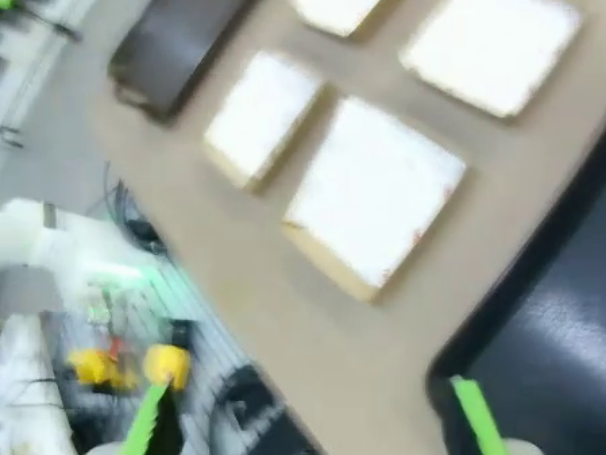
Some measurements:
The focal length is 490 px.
Q: What's the distance to the spot at pixel (x=3, y=68) from the camera position?
A: 3298 mm
Q: What's farther from the viewpoint: the spot at pixel (x=11, y=174) or the spot at pixel (x=261, y=107)?
A: the spot at pixel (x=11, y=174)
Q: How much extra distance from the camera does the spot at pixel (x=362, y=49) have compared with the spot at pixel (x=358, y=354)?
A: 89 mm
Q: How far does the spot at pixel (x=481, y=434) lie from the point of view of this shot?
A: 100 mm
Q: The spot at pixel (x=11, y=174) to the spot at pixel (x=358, y=354), how far?
A: 4031 mm
Q: distance the spot at pixel (x=81, y=7) and the spot at pixel (x=362, y=49)
A: 3833 mm
